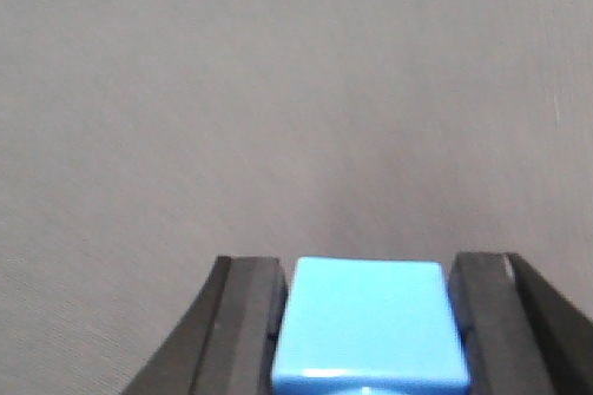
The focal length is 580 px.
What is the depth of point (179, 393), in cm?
7.6
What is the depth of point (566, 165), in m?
0.326
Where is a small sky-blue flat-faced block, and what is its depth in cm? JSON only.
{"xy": [369, 360], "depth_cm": 8.4}
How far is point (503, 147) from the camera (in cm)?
33.2
